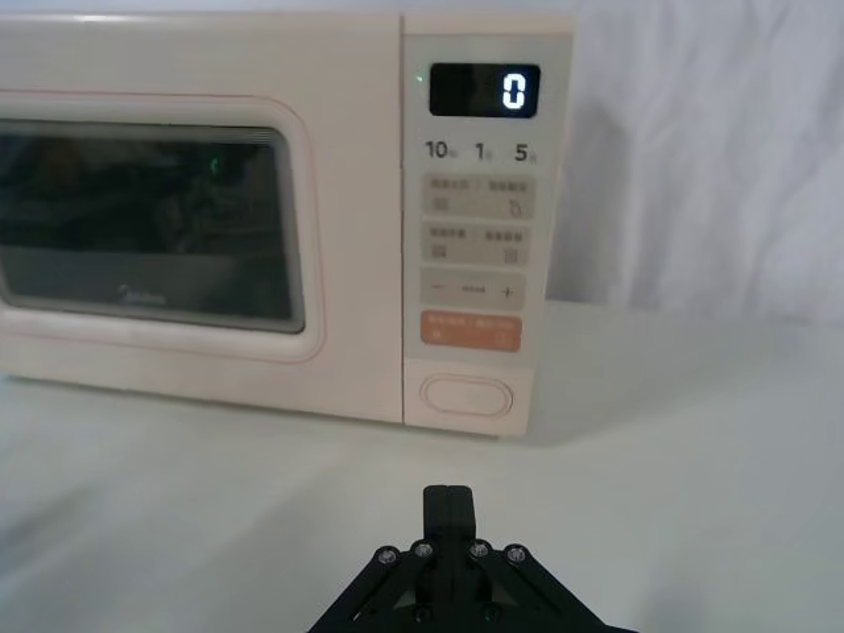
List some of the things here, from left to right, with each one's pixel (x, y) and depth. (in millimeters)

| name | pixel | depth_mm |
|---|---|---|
| pink microwave oven | [342, 214] | 287 |
| white curtain | [703, 170] | 540 |

